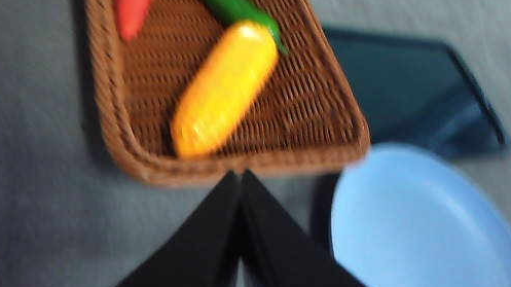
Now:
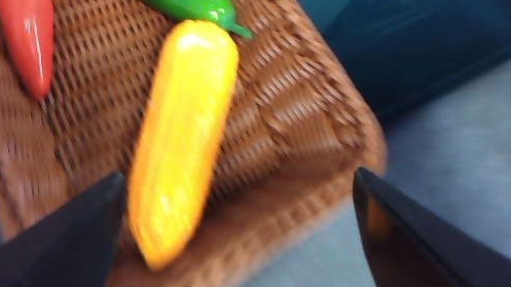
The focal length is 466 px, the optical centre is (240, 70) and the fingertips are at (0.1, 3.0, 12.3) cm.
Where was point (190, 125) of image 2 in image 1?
[236, 79]
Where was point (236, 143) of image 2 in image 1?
[253, 126]
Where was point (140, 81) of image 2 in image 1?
[195, 59]
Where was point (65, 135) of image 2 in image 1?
[133, 71]
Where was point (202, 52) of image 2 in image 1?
[254, 41]
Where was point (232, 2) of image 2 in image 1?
[279, 26]
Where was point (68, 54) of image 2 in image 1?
[149, 24]
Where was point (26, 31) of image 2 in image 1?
out of view
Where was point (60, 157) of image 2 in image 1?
[126, 83]
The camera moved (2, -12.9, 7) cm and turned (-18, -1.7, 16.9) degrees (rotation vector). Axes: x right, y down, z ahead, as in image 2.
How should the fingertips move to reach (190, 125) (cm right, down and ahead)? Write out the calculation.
Same point in image 1: (236, 79)
Lens distortion: small
Corrected for the turn = (236, 79) rotated by (18, 1.7, -16.9) degrees = (231, -71)
Shift in y = -71 − 125 = -196 px
Pixels from centre = -71 − 70 = -141 px
Depth = (focal length × move down − pixels from centre × move ahead) / shift = (466 × (-12.9) − (-141) × 7) / (-196) = (-6011.4 − (-987)) / (-196) = -5024.4 / (-196) = 25.6 cm
Right of the camera = (x − centre x) × depth / focal length = (190 − 240) × 25.6 / 466 = -2.7 cm
Down from the camera = (y − centre y) × depth / focal length = (125 − 70) × 25.6 / 466 = 3.0 cm
Offset = (right, down, depth) − fingertips = (-2.7, 3.0, 25.6) − (0.1, 3.0, 12.3) = (-2.8, 0.0, 13.3) cm
Between the fingers? no
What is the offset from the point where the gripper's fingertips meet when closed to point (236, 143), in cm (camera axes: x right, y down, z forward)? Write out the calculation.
Same point in image 1: (253, 126)
Lens distortion: small
Corrected for the turn = (253, 126) rotated by (18, 1.7, -16.9) degrees = (261, -28)
Shift in y = -28 − 143 = -171 px
Pixels from centre = -28 − 70 = -98 px
Depth = (focal length × move down − pixels from centre × move ahead) / shift = (466 × (-12.9) − (-98) × 7) / (-171) = (-6011.4 − (-686)) / (-171) = -5325.4 / (-171) = 31.1 cm
Right of the camera = (x − centre x) × depth / focal length = (236 − 240) × 31.1 / 466 = -0.3 cm
Down from the camera = (y − centre y) × depth / focal length = (143 − 70) × 31.1 / 466 = 4.9 cm
Offset = (right, down, depth) − fingertips = (-0.3, 4.9, 31.1) − (0.1, 3.0, 12.3) = (-0.4, 1.9, 18.8) cm
Between the fingers? no
